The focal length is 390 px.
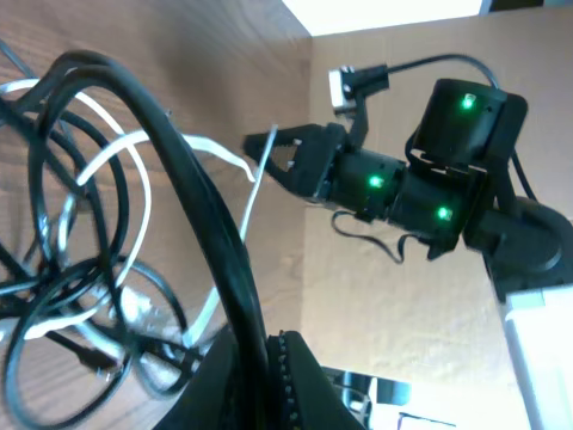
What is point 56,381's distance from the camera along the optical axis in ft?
1.045

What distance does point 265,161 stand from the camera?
1.193 ft

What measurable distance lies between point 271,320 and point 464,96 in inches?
24.40

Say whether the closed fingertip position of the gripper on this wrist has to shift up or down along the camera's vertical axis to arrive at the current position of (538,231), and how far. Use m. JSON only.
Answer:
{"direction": "up", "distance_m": 0.023}

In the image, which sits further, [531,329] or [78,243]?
[78,243]

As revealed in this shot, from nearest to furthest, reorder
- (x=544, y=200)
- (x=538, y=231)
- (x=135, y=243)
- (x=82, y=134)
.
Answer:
(x=538, y=231), (x=82, y=134), (x=135, y=243), (x=544, y=200)

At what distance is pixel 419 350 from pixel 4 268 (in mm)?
869

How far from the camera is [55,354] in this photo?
12.42 inches

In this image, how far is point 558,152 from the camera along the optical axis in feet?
2.611

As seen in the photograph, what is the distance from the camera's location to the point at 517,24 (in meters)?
0.810

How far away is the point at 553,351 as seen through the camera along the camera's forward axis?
302mm

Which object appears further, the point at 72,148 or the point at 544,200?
the point at 544,200

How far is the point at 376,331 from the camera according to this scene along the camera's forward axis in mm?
944

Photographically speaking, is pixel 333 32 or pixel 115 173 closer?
pixel 115 173

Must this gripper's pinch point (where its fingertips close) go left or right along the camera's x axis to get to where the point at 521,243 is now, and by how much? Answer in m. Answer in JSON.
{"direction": "right", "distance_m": 0.170}

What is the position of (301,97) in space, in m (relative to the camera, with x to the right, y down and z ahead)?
(0.033, -0.270, 0.894)

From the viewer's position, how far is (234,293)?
2.91 inches

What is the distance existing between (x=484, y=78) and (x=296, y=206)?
480 mm

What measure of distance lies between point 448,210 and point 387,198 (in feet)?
0.152

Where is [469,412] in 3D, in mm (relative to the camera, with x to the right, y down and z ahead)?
(406, 440, 883)

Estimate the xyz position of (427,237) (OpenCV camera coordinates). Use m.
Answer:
(0.113, 0.018, 0.319)

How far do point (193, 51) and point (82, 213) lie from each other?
25.8cm

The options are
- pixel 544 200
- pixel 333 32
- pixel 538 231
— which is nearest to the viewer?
pixel 538 231

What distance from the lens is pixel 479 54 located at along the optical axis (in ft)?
2.729

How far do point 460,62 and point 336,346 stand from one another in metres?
0.714

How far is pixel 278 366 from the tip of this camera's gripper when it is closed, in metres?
0.017

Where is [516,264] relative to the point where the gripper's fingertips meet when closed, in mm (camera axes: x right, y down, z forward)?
(169, 1, 188)
